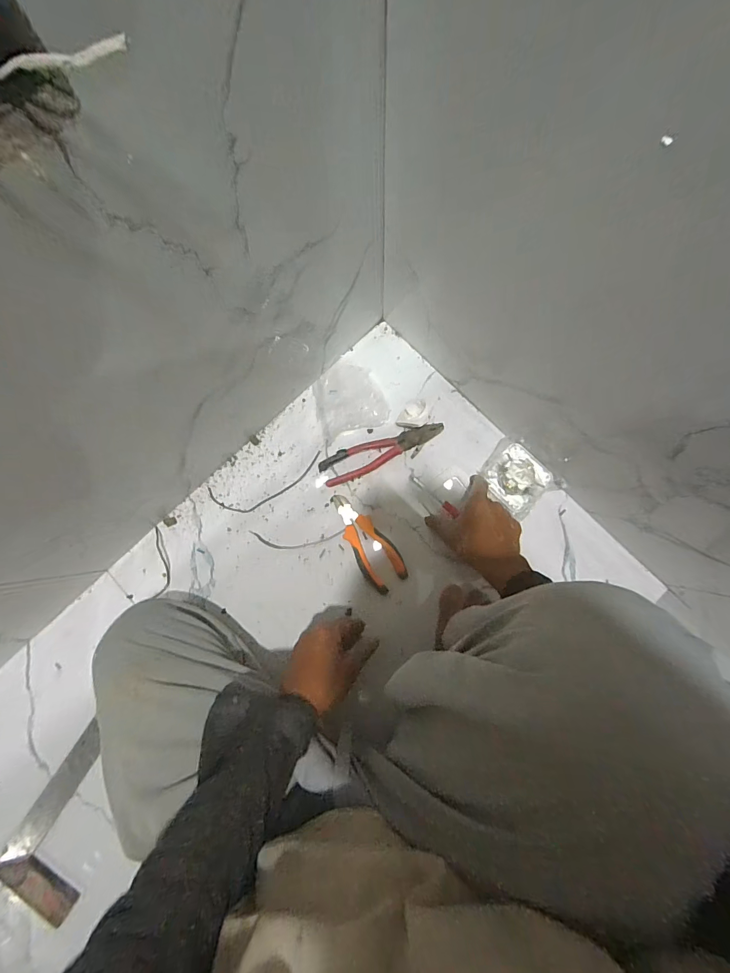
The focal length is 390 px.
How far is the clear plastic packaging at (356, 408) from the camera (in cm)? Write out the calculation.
Opposite edges: (337, 362), (361, 429)
True size across the view ≈ 10.8 cm
Size in pixels = sqrt((361 - 337)^2 + (429 - 362)^2) = 71 px
Depth = focal length * true size / size in pixels = 390 * 10.8 / 71 = 59.3 cm
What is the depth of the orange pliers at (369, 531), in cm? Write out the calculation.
Opposite edges: (334, 495), (402, 580)
True size across the view ≈ 16.2 cm
Size in pixels = sqrt((402 - 334)^2 + (580 - 495)^2) = 109 px
Depth = focal length * true size / size in pixels = 390 * 16.2 / 109 = 58.0 cm
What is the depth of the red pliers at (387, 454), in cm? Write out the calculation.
Opposite edges: (318, 472), (444, 430)
True size across the view ≈ 20.0 cm
Size in pixels = sqrt((444 - 318)^2 + (472 - 430)^2) = 133 px
Depth = focal length * true size / size in pixels = 390 * 20.0 / 133 = 58.6 cm
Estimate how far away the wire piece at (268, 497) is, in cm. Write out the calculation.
Opposite edges: (208, 495), (318, 458)
True size across the view ≈ 18.2 cm
Size in pixels = sqrt((318 - 208)^2 + (495 - 458)^2) = 116 px
Depth = focal length * true size / size in pixels = 390 * 18.2 / 116 = 61.2 cm
